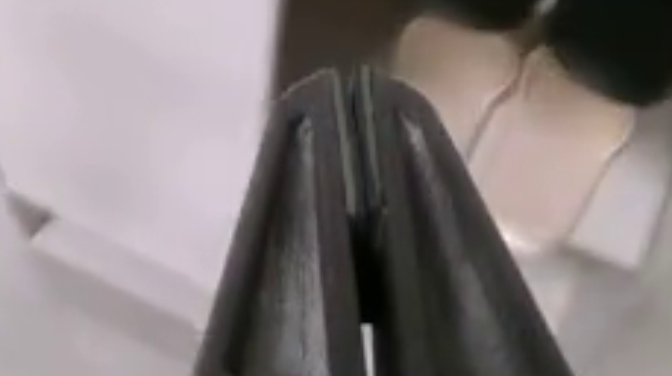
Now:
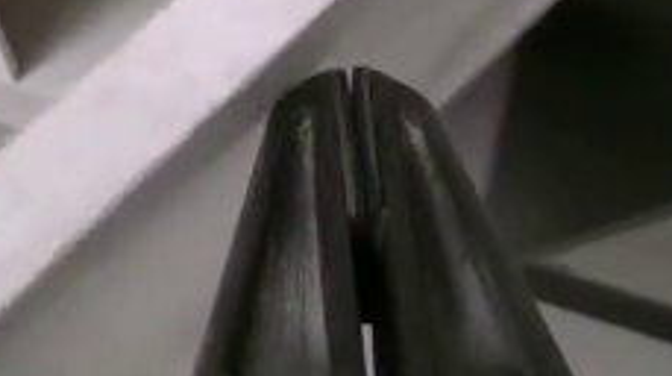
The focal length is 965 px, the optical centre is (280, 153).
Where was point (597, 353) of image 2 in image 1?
out of view
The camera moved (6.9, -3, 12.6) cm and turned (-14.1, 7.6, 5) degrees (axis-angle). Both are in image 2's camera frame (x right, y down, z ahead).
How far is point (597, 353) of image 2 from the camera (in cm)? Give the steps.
Same point in image 1: out of view, so can't triangulate
Estimated depth ≈ 93.8 cm
